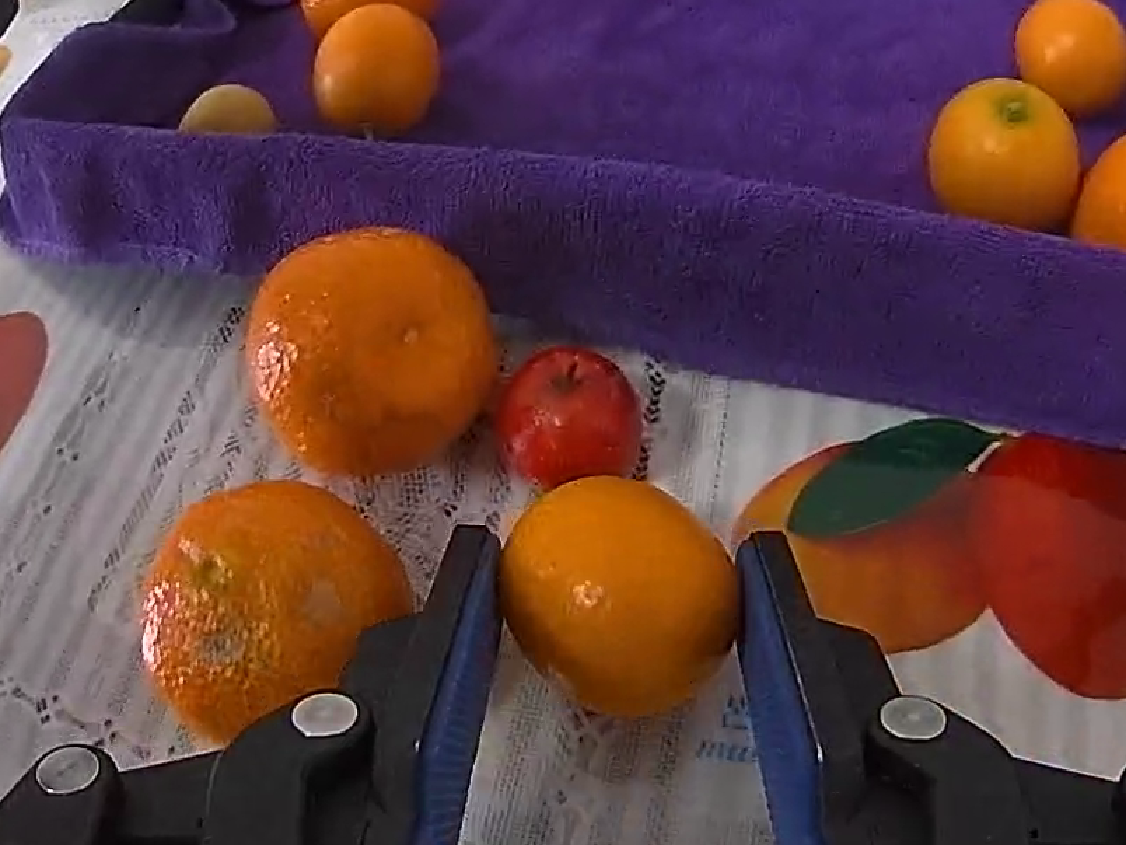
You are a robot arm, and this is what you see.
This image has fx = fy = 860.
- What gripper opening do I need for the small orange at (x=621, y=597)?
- It measures about 3.2cm.
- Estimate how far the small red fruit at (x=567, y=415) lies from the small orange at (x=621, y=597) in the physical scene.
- Around 4.1cm, point to point.
